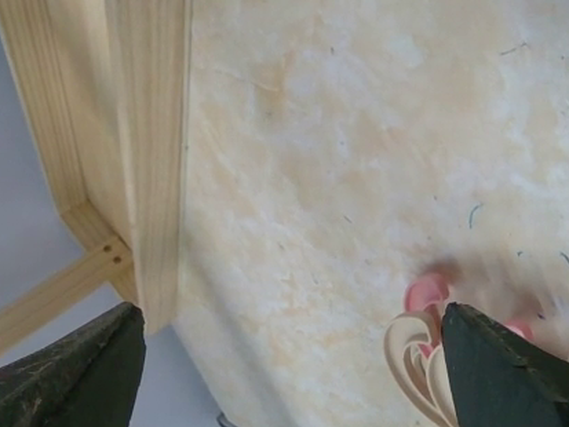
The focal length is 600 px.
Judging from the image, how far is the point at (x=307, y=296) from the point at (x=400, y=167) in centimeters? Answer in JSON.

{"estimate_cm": 19.5}

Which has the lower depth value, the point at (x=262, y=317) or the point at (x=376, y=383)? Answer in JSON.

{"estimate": "point at (x=376, y=383)"}

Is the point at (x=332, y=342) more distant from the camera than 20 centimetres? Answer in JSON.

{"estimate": true}

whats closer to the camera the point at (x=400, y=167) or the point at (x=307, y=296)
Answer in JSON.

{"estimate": "point at (x=400, y=167)"}

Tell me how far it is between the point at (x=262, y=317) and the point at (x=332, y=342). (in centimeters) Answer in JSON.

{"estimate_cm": 11.5}

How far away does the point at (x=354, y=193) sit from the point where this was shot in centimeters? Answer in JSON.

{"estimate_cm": 35.0}

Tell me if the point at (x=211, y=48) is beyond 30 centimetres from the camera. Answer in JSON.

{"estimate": true}

